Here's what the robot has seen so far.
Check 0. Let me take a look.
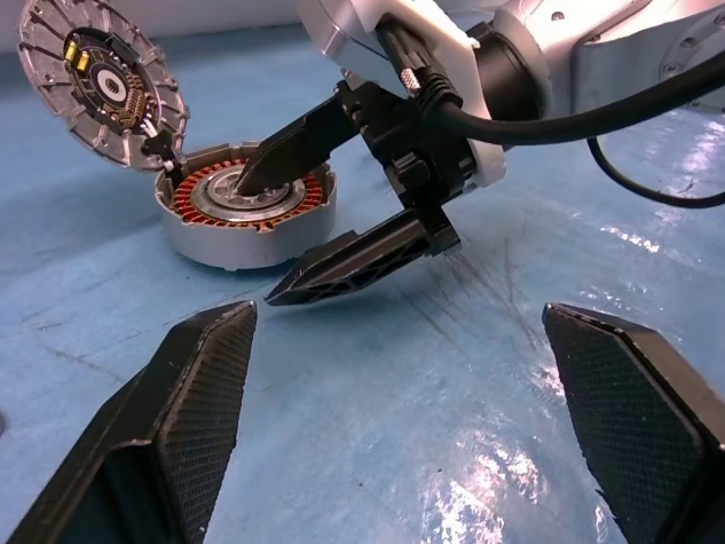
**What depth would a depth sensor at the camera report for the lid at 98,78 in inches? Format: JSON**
{"estimate_in": 8.5}

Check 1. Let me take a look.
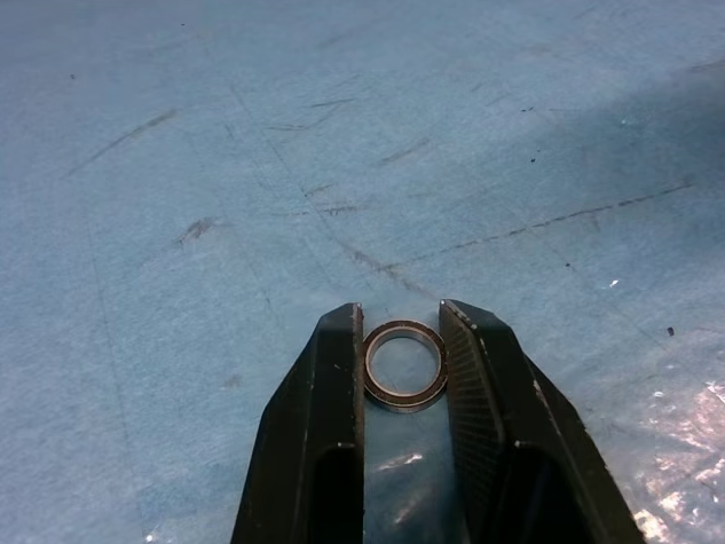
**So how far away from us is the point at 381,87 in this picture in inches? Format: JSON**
{"estimate_in": 6.6}

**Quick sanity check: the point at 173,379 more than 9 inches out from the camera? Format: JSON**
{"estimate": false}

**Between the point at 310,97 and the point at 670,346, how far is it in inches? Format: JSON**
{"estimate_in": 5.5}

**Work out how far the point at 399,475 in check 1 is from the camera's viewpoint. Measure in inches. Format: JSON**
{"estimate_in": 3.4}

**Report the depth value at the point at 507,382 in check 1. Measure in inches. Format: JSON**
{"estimate_in": 2.8}

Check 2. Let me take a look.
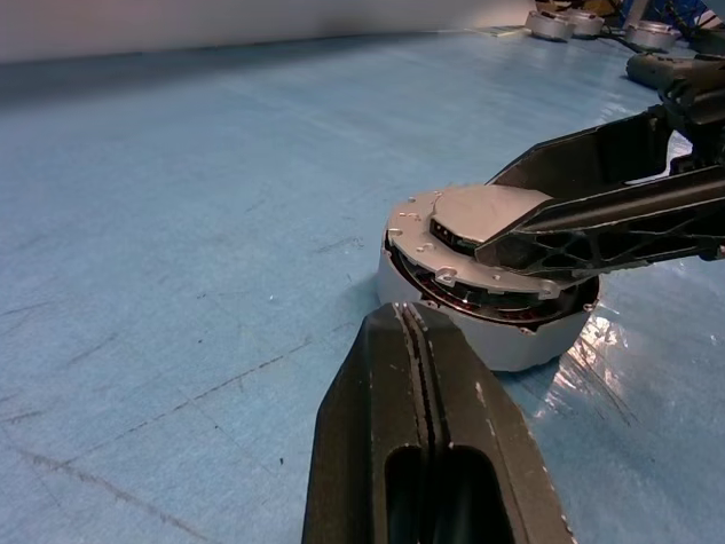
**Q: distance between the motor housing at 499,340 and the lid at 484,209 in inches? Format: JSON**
{"estimate_in": 2.3}

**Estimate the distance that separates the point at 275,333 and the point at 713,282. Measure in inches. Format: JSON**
{"estimate_in": 9.8}

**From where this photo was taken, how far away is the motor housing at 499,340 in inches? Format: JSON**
{"estimate_in": 6.5}

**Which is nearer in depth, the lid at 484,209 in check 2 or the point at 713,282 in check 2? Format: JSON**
{"estimate": "lid at 484,209 in check 2"}

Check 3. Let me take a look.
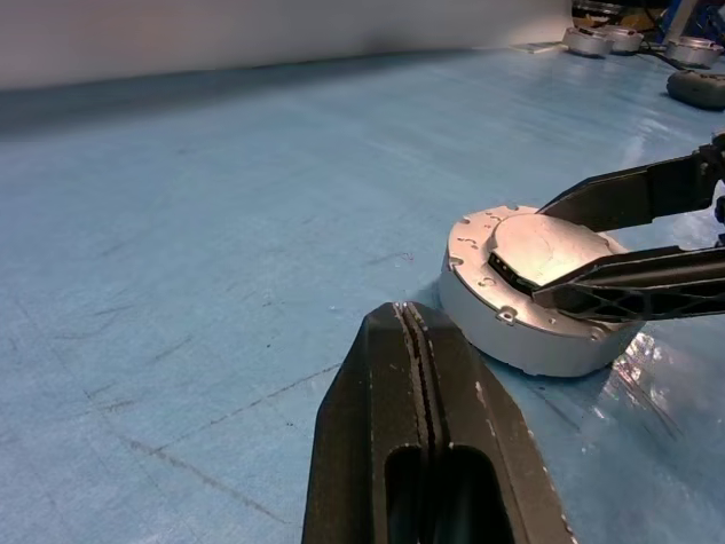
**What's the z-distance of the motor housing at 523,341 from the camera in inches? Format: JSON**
{"estimate_in": 7.2}

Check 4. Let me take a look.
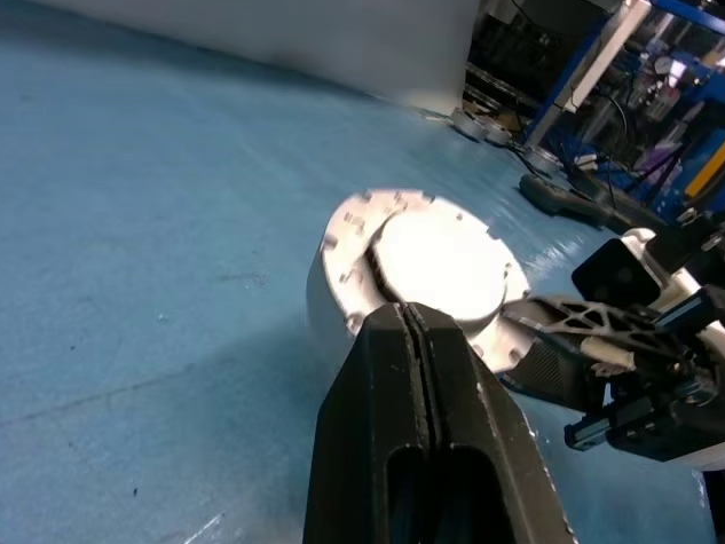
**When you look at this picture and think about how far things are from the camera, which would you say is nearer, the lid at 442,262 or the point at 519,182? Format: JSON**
{"estimate": "lid at 442,262"}

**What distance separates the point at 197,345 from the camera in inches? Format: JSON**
{"estimate_in": 7.7}

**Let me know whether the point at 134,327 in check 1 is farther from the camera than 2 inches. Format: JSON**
{"estimate": true}

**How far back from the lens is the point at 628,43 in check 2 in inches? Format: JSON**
{"estimate_in": 34.9}

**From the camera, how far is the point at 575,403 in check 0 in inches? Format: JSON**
{"estimate_in": 3.6}

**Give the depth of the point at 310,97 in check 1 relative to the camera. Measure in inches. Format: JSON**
{"estimate_in": 6.6}

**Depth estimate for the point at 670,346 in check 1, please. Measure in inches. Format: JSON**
{"estimate_in": 3.8}

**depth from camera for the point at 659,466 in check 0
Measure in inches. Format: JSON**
{"estimate_in": 2.6}

